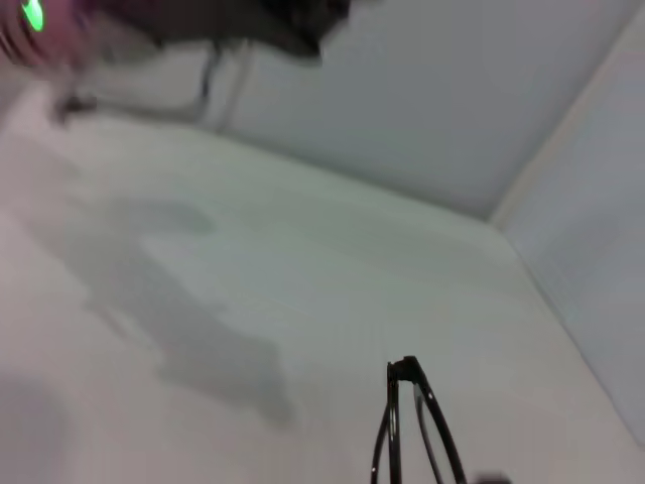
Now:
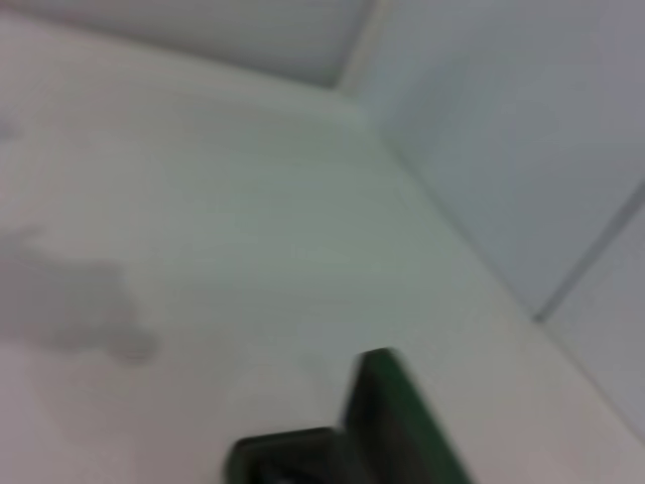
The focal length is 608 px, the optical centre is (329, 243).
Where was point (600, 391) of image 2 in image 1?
out of view
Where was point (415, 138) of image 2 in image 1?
[578, 299]
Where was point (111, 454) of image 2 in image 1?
out of view
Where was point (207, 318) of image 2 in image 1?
[361, 429]
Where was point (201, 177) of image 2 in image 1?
[374, 300]
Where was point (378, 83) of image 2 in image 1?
[549, 240]
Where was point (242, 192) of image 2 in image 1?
[406, 319]
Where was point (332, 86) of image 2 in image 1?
[503, 232]
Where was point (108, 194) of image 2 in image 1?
[300, 302]
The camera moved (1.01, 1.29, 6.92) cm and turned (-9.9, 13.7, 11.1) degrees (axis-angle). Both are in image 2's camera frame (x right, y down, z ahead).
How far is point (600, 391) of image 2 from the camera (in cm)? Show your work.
In image 1: out of view, so can't triangulate
Depth: about 44.7 cm
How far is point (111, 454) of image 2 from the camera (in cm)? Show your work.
In image 1: out of view, so can't triangulate
Depth: about 28.8 cm
